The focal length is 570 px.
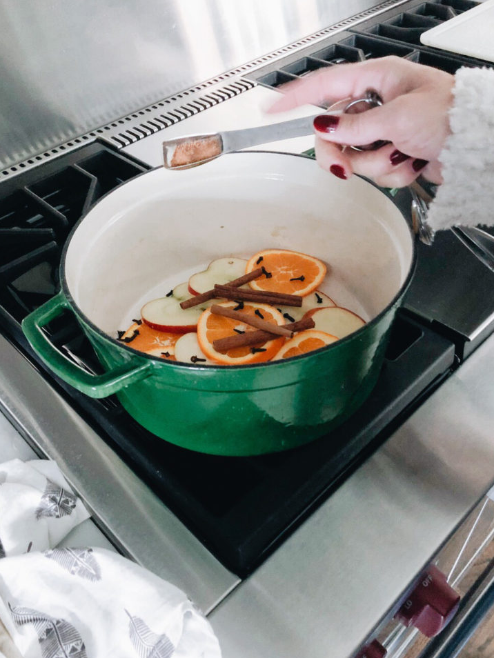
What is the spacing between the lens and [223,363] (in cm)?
56

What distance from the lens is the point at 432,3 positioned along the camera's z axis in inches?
47.5

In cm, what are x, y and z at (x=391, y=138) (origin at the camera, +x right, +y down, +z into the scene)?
(15, -20, 59)

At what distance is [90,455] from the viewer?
0.54 metres

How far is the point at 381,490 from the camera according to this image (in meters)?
0.50

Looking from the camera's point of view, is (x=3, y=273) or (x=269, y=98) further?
(x=269, y=98)

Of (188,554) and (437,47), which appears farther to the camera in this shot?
(437,47)

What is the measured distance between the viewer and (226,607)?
0.43 metres

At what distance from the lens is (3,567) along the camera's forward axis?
419 mm

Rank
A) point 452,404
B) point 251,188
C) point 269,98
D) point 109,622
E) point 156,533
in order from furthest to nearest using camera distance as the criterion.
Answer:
point 269,98 > point 251,188 > point 452,404 > point 156,533 > point 109,622

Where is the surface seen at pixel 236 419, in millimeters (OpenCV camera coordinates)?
(-9, 72, 455)

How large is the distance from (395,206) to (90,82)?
0.58 metres

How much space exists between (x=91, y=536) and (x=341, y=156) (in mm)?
442

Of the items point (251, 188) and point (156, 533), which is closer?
point (156, 533)

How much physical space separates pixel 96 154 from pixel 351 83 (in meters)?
0.40

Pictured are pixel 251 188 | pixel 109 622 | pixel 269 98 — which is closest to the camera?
pixel 109 622

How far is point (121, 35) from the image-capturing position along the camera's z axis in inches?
35.0

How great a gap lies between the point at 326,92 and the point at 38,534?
0.55 meters

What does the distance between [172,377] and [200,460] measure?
141mm

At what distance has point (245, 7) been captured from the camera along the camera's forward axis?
3.31 ft

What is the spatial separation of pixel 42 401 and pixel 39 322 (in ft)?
0.45

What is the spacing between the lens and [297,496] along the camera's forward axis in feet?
1.58

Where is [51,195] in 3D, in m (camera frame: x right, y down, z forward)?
(-0.29, -0.20, 0.83)
